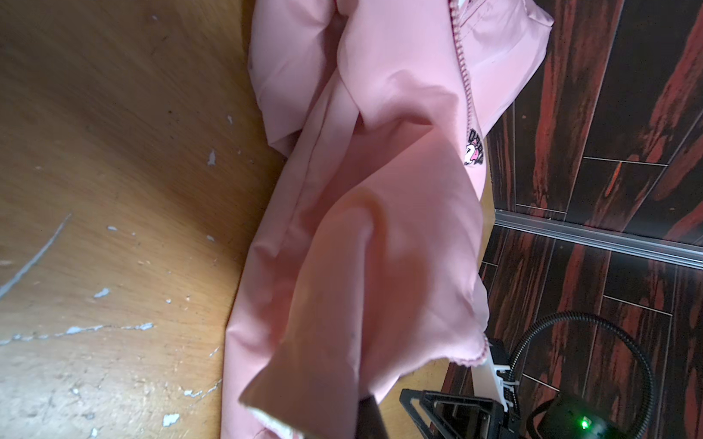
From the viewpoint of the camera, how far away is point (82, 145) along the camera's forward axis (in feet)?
0.34

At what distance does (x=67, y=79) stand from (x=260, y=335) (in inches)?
5.46

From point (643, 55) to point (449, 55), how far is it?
15.15 inches

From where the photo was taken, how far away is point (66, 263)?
0.11 m

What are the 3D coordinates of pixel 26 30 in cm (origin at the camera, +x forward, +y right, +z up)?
(8.8, -10.1, 5.5)

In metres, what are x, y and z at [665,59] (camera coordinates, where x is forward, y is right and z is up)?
(0.365, 0.380, 0.182)

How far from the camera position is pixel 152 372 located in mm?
139

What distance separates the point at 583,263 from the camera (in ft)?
2.40

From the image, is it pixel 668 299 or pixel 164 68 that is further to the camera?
pixel 668 299

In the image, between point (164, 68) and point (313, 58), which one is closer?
point (164, 68)

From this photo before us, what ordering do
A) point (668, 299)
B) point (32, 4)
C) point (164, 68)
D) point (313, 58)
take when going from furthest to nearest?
point (668, 299)
point (313, 58)
point (164, 68)
point (32, 4)

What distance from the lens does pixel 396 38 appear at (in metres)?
0.15

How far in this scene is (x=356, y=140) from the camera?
17.5 centimetres

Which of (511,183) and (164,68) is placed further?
(511,183)

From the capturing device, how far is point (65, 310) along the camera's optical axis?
10.8cm

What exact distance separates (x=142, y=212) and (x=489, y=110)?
0.29 metres

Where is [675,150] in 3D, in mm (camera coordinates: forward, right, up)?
(460, 495, 100)

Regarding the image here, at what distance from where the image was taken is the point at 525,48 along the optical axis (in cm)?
25.2

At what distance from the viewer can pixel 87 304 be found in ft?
0.37

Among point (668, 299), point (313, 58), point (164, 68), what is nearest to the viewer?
point (164, 68)

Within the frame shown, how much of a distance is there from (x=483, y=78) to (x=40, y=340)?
1.031 feet

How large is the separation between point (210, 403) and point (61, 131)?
0.15 meters

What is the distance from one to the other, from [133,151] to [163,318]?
7.5 cm
